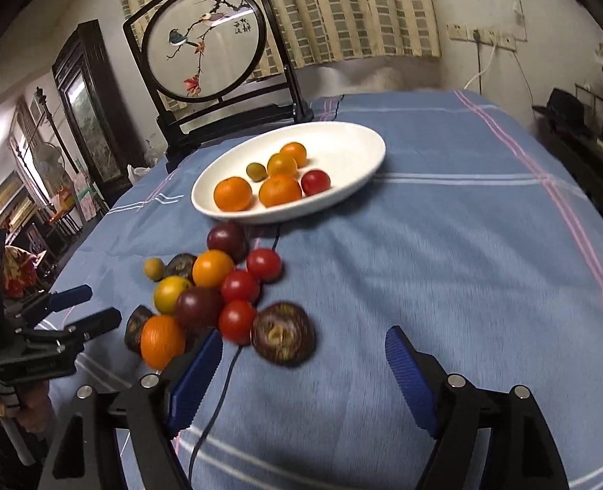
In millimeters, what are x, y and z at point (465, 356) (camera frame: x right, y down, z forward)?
(99, 65, 117)

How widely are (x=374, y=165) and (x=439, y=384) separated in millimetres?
216

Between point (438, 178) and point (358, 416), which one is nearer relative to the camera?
point (358, 416)

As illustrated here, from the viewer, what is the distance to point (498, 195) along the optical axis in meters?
0.202

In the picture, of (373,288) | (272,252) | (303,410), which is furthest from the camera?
(272,252)

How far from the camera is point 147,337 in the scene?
14.8cm

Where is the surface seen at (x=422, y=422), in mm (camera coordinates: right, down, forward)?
(40, 58, 61)

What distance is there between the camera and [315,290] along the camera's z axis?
0.600 feet

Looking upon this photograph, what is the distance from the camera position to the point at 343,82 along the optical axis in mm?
961

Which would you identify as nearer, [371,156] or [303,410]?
[303,410]

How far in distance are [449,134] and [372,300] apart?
335mm

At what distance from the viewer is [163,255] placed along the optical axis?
0.283m

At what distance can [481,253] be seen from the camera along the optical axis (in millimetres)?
166

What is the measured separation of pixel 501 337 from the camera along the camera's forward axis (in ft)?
0.377

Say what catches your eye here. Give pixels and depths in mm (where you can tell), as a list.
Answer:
- red tomato (315, 181): 247 mm
- white plate (352, 144): 330 mm
- thin black cable (222, 398)
- round embroidered screen (205, 45)

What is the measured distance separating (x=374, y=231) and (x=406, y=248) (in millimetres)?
34

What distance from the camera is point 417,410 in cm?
6.7

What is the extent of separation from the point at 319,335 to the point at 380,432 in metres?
0.075
